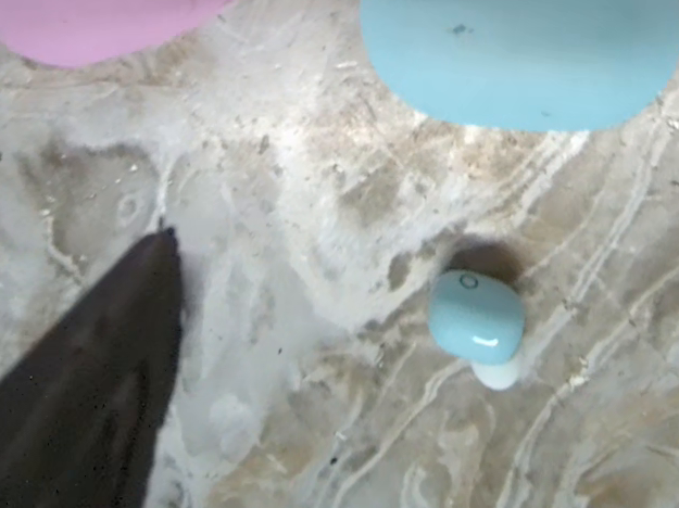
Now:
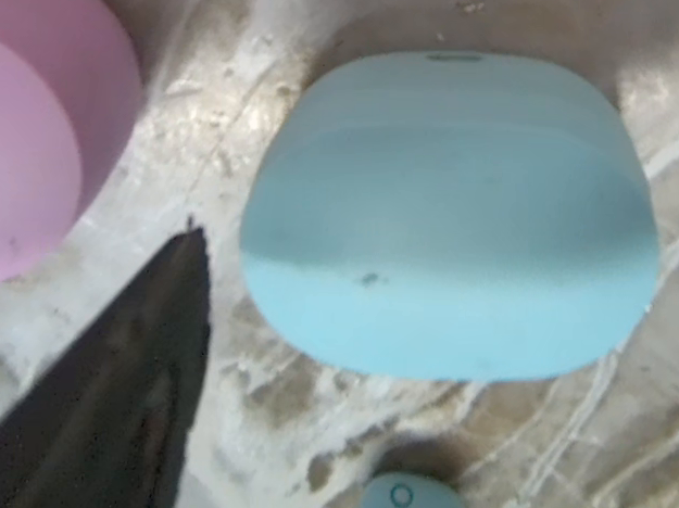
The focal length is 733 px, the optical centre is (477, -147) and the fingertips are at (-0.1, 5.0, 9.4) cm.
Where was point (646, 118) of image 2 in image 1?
out of view
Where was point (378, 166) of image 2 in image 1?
out of view
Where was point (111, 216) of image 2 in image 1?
[244, 27]
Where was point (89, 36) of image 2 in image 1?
out of view
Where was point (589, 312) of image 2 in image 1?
[628, 73]
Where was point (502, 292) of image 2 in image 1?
[560, 51]
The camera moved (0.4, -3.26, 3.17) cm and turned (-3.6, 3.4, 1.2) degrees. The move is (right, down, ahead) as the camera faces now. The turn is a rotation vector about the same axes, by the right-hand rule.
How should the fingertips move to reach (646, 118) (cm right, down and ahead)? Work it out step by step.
In image 1: out of view, so can't triangulate
Depth by eye ≈ 12.3 cm
Right of the camera ≈ 2.9 cm
Down from the camera ≈ 4.2 cm
From the fingertips = (right, down, depth) - fingertips = (2.9, 4.2, 12.3) - (-0.1, 5.0, 9.4) = (3.0, -0.8, 2.9) cm
Would closing now pinch that exact spot? no
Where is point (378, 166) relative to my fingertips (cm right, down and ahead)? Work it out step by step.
In image 1: out of view, so can't triangulate
Depth by eye ≈ 9.9 cm
Right of the camera ≈ -1.3 cm
Down from the camera ≈ 4.0 cm
From the fingertips = (right, down, depth) - fingertips = (-1.3, 4.0, 9.9) - (-0.1, 5.0, 9.4) = (-1.2, -1.0, 0.5) cm
Would closing now pinch that exact spot? maybe
